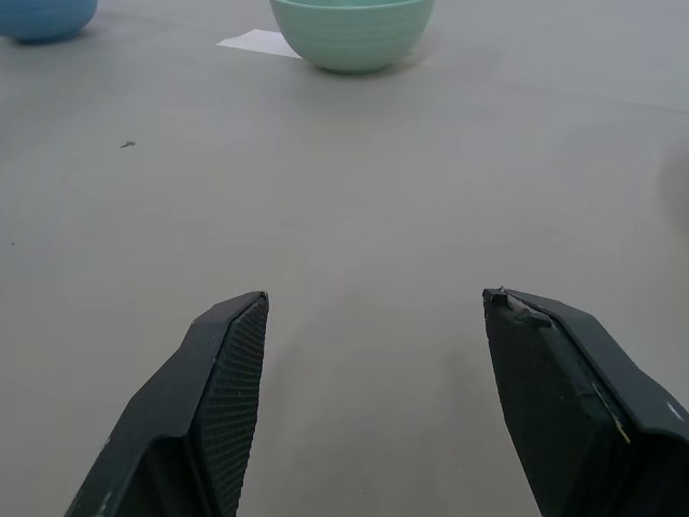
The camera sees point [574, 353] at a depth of 6.7 centimetres.
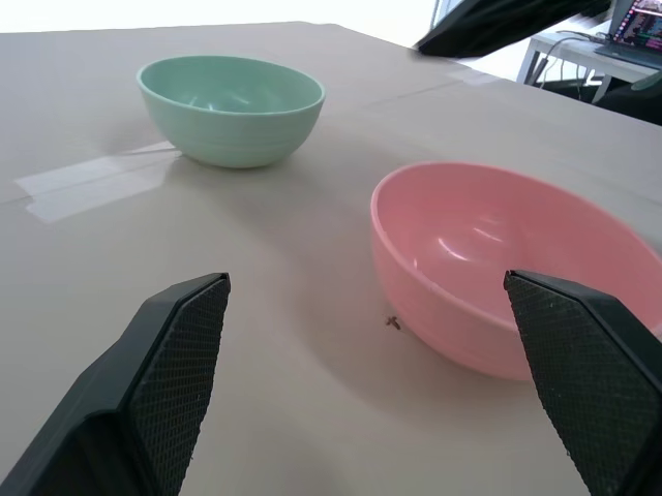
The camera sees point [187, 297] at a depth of 8.2 centimetres.
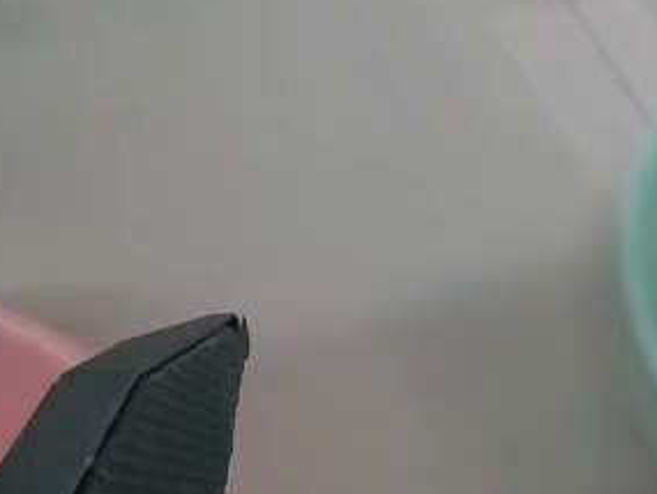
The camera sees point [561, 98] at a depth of 28.7 centimetres.
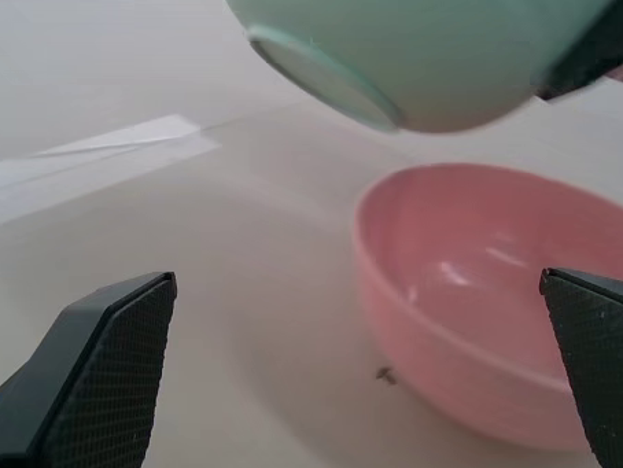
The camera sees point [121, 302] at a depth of 8.1 centimetres.
